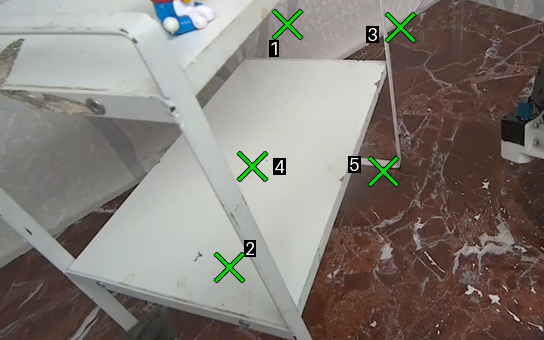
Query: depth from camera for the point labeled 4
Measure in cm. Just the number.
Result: 36.8
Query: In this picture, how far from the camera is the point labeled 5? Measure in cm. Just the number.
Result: 52.5
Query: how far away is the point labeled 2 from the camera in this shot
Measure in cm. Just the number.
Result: 30.3
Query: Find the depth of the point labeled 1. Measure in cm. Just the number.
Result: 70.1
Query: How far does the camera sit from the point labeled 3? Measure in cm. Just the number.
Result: 76.1
